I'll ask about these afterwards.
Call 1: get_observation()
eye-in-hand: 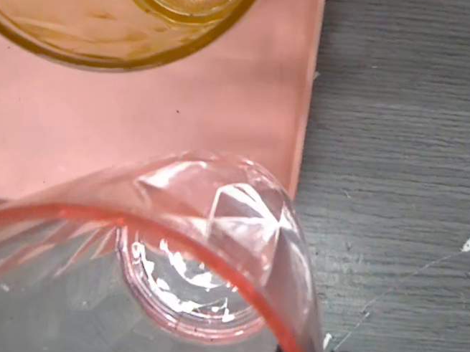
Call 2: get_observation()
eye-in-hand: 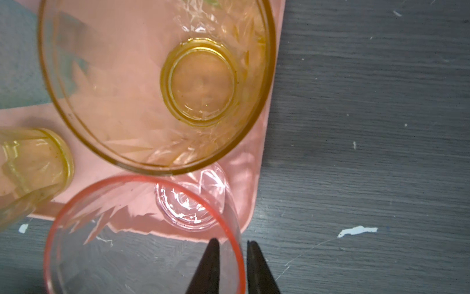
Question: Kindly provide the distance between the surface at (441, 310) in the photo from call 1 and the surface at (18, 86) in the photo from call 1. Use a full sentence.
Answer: The vector from the surface at (441, 310) in the photo from call 1 to the surface at (18, 86) in the photo from call 1 has a length of 20.5 cm.

